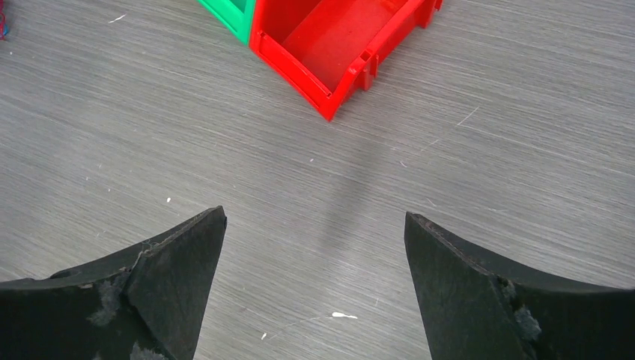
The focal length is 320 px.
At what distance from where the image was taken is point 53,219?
398 mm

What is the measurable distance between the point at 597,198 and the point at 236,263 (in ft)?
1.204

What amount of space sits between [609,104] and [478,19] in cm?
15.1

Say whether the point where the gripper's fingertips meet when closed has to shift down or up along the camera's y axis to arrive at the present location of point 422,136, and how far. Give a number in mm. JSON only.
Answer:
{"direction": "up", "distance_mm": 62}

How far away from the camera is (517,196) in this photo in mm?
315

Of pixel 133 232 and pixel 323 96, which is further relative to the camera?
pixel 133 232

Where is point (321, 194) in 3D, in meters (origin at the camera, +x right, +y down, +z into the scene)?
(0.002, 0.014, 0.347)

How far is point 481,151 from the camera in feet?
1.062

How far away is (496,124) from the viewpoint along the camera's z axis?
32.3 cm

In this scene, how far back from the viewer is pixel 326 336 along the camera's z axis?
335mm

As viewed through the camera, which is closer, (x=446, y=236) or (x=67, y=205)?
(x=446, y=236)

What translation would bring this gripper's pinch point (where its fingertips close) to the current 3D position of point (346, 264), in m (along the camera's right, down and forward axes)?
(0.031, 0.070, 0.187)

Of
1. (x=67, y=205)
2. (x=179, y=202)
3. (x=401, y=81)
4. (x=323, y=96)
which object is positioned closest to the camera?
(x=323, y=96)

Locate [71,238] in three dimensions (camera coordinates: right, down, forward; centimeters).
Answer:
(-30.3, 7.0, 39.2)

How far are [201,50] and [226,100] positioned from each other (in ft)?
0.230

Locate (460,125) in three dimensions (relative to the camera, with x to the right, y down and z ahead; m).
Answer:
(0.144, -0.056, 0.329)

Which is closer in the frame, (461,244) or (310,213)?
(461,244)

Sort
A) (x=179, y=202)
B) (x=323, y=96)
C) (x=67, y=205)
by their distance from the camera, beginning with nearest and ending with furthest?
(x=323, y=96) < (x=179, y=202) < (x=67, y=205)

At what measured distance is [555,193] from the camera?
31.0 cm

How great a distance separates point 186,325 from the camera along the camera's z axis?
110mm

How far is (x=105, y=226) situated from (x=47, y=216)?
84mm

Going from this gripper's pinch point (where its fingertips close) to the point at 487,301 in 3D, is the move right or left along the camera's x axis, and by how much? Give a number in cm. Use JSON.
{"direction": "right", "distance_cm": 4.3}

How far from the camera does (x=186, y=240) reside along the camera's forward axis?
108 mm

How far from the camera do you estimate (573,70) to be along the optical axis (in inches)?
12.42

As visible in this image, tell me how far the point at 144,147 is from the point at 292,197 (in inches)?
7.57

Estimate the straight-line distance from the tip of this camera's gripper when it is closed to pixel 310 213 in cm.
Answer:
19.8

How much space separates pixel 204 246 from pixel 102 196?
34.3cm
